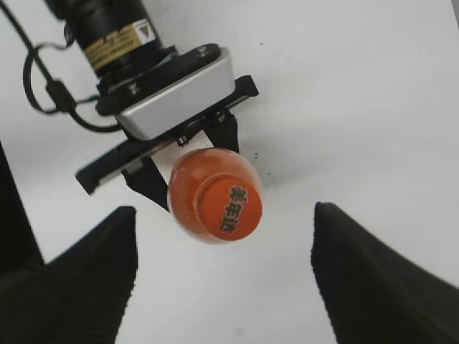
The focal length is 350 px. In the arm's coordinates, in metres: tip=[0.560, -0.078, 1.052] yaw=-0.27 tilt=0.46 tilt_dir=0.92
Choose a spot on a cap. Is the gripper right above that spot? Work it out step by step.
Cap: pixel (230, 205)
Going straight down, the gripper lands at: (209, 213)
Error right in the image ≈ 0.009 m
Error up in the image ≈ 0.004 m
Image right, in the arm's axes = (cos(yaw), sin(yaw)) = (cos(-0.27), sin(-0.27)) = (0.964, -0.267)
Image up, in the arm's axes = (-sin(yaw), cos(yaw)) = (0.267, 0.964)
Move = error right × image right + error up × image up = 0.009 × (0.964, -0.267) + 0.004 × (0.267, 0.964) = (0.010, 0.001) m
Target = tip + move = (0.560, -0.078) + (0.010, 0.001) = (0.570, -0.077) m
Length of the move = √(0.010² + 0.001²) = 0.010 m
Lined up (within 0.02 m)? 0.010 < 0.02, so yes
